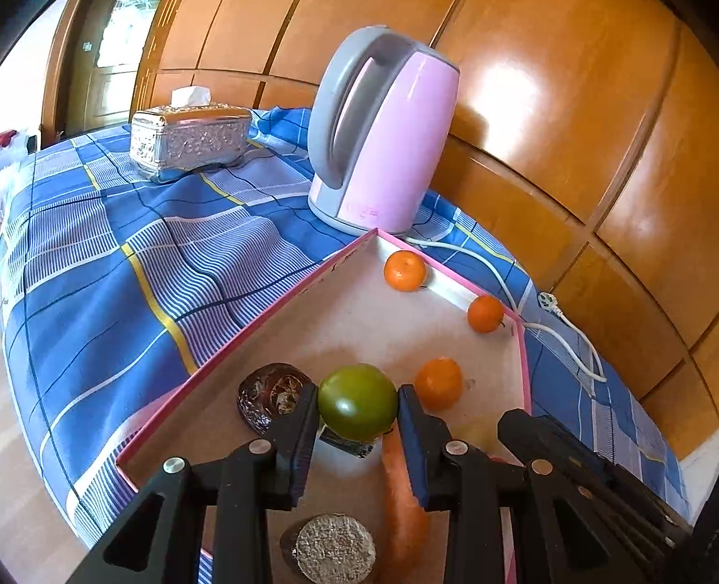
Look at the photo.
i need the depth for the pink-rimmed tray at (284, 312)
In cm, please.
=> Approximately 18.0 cm.
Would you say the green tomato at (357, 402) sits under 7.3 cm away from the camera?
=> No.
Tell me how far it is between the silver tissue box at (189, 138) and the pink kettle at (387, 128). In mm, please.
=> Approximately 264 mm.
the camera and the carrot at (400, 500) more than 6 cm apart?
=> Yes.
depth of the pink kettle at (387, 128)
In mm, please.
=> Approximately 267 mm.
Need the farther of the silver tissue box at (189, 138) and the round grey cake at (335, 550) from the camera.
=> The silver tissue box.
